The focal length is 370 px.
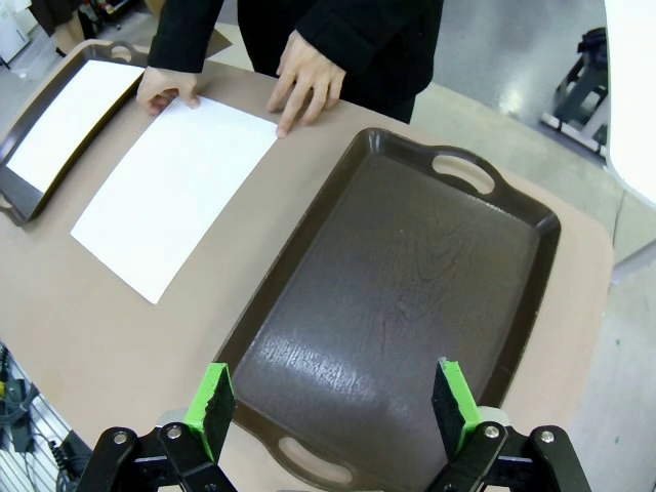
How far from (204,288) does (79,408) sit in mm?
246

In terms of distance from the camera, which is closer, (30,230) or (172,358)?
(172,358)

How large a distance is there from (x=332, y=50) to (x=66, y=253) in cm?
47.9

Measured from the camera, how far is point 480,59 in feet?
5.94

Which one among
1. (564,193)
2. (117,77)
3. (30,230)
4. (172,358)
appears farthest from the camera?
(564,193)

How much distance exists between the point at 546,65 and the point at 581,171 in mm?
829

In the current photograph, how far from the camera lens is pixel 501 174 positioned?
43.5cm

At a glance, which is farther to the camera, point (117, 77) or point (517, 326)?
point (117, 77)

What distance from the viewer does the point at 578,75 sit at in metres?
1.61

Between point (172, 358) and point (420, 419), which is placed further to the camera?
point (172, 358)

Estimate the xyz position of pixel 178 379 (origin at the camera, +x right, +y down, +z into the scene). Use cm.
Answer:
(-17.7, 14.2, 39.1)

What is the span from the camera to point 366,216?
17.45 inches

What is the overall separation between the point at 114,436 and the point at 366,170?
429 mm

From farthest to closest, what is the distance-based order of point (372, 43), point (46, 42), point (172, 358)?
point (46, 42) > point (372, 43) > point (172, 358)

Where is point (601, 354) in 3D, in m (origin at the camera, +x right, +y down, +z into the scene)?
(1.122, 0.399, 1.209)

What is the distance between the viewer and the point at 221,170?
19.08 inches

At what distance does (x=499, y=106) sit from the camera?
1.69 meters

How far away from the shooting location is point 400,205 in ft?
1.46

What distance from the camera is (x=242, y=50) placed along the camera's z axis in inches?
70.88

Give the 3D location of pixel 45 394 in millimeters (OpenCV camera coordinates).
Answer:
(-403, 192, 385)

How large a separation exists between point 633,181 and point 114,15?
3143 mm

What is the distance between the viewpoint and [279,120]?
1.674 ft

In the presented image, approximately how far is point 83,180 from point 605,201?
2.02 meters
